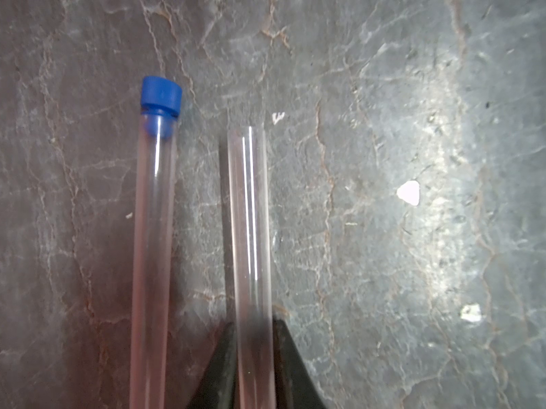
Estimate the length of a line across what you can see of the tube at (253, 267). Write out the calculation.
Physical size ≈ 1.6 cm
Opposite edges: (234, 268), (269, 267)
Size in the image = √((269 - 234)² + (268 - 267)²) = 35 px
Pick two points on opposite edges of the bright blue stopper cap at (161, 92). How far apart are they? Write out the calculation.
Physical size ≈ 1.2 cm
Opposite edges: (157, 109), (166, 79)
Size in the image = √((166 - 157)² + (109 - 79)²) = 31 px
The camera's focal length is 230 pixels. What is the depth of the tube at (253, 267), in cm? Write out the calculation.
Depth = focal length × physical size / size in the image = 230 × 1.6 / 35 = 10.5 cm
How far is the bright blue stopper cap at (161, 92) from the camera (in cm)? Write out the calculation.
Depth = focal length × physical size / size in the image = 230 × 1.2 / 31 = 8.9 cm
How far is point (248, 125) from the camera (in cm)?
9.9
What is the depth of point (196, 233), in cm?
10.4
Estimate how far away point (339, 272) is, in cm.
9.4
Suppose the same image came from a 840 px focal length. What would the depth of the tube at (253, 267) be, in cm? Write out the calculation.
Depth = focal length × physical size / size in the image = 840 × 1.6 / 35 = 38.4 cm
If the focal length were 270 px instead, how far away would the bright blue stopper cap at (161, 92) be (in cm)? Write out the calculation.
Depth = focal length × physical size / size in the image = 270 × 1.2 / 31 = 10.5 cm
